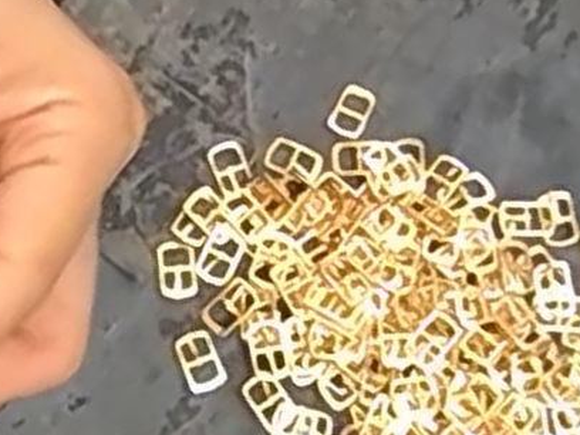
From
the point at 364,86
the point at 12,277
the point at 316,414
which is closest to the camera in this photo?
the point at 12,277

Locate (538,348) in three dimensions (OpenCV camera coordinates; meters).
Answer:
(0.077, 0.041, 0.342)

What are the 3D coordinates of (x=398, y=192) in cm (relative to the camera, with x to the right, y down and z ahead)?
(3.5, -0.8, 35.9)

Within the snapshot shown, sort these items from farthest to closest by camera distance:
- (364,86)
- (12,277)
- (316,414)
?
(364,86)
(316,414)
(12,277)

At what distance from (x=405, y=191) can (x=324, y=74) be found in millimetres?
49

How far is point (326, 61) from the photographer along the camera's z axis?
37.6 centimetres

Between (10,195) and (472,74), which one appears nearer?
(10,195)

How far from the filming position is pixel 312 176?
1.186 feet

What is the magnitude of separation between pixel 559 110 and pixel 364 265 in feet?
0.286

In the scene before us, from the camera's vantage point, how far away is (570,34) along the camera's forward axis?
380 millimetres

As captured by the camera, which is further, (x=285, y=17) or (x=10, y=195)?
(x=285, y=17)

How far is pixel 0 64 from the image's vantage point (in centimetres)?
20.6

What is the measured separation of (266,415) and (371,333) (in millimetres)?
41

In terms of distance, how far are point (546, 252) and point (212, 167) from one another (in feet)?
0.361

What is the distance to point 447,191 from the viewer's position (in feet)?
1.184

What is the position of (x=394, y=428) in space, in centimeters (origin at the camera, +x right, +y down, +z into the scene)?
(3.2, 6.4, 33.4)

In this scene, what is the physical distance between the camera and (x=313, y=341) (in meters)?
0.341

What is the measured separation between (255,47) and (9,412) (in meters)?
0.142

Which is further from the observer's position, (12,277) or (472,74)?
(472,74)

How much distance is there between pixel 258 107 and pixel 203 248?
0.052 meters

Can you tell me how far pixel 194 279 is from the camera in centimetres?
34.8

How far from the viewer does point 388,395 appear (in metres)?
0.337

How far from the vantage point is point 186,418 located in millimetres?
337
